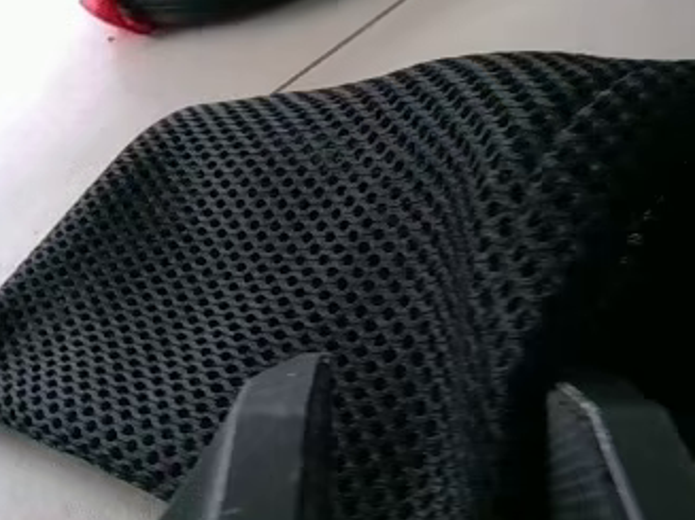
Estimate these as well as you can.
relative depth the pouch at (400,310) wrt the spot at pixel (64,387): -1.8 inches
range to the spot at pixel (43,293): 8.2 inches
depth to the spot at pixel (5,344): 8.0 inches
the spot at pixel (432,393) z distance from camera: 4.8 inches
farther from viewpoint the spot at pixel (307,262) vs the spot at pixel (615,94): The spot at pixel (307,262)
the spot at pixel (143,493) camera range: 5.6 inches
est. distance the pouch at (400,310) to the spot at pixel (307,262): 1.3 inches
